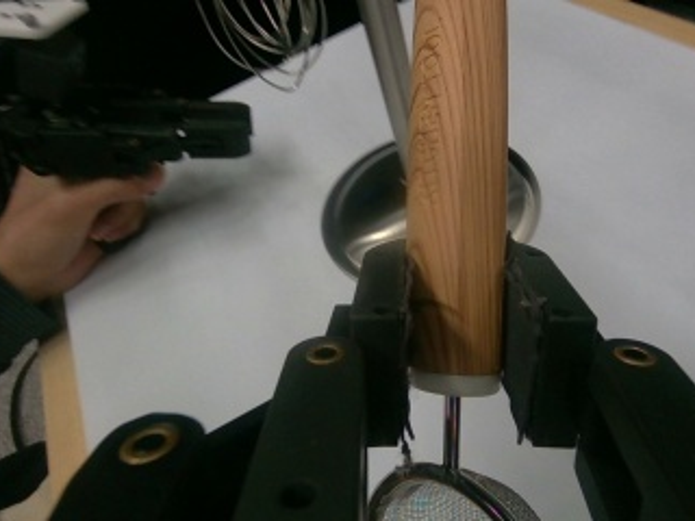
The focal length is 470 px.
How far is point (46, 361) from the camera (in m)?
0.326
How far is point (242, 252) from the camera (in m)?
0.328
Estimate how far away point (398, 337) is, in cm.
7.7
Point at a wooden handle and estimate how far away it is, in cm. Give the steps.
Pixel: (459, 111)
Endpoints: (409, 192), (504, 195)
Size in the image = √((504 - 409)² + (195 - 192)²) = 95 px
Real size ≈ 2.0 cm
Distance = focal length × real size / size in the image = 470 × 2.0 / 95 = 9.9 cm
